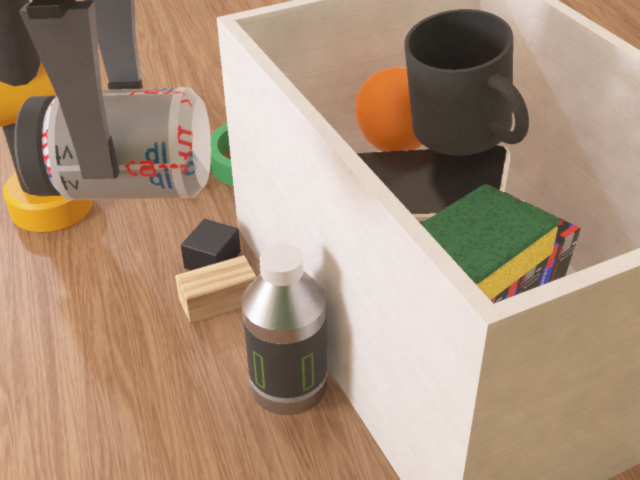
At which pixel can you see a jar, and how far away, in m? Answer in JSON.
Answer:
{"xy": [141, 139], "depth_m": 0.442}

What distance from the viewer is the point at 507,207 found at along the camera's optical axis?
60.4 cm

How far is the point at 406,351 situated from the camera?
1.730 ft

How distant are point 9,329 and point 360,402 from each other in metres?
0.31

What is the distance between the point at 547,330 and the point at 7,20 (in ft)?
1.60

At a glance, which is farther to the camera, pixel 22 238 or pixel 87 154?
pixel 22 238

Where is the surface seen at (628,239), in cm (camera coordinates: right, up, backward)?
(25.0, 0.0, -68.9)

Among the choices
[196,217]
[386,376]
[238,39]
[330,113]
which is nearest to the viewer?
[386,376]

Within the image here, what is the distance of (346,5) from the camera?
71.7 centimetres

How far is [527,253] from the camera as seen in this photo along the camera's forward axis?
57.7cm

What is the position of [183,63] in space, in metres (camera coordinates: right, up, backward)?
(-0.173, 0.223, -1.075)

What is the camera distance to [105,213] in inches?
33.30

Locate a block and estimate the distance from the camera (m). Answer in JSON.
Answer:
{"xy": [210, 245], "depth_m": 0.761}

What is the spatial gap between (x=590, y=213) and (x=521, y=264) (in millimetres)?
177

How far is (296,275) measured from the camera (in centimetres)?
58.5

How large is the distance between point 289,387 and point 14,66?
35.6 centimetres

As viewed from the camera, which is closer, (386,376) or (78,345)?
(386,376)

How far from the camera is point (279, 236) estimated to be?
705mm

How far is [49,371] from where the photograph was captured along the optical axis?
27.17 inches
